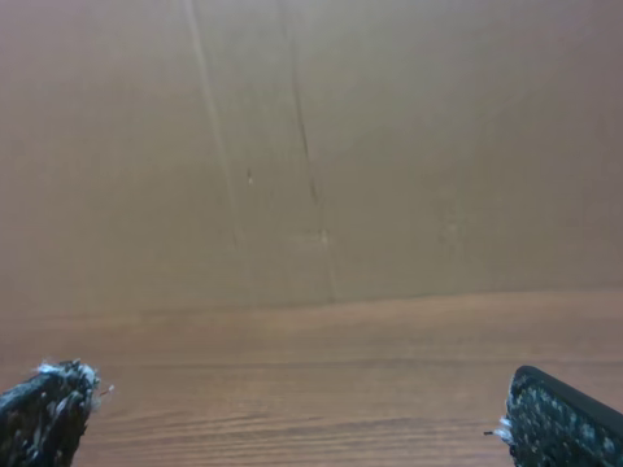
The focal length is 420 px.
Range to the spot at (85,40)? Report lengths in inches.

Roughly 25.6 in.

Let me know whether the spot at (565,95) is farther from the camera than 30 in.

No

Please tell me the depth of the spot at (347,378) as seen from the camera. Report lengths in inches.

Depth: 19.7 in.

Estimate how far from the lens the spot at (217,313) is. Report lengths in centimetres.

74.6 cm, roughly.

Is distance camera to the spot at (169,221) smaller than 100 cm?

Yes

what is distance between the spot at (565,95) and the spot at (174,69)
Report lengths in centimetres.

54.3 cm or so.

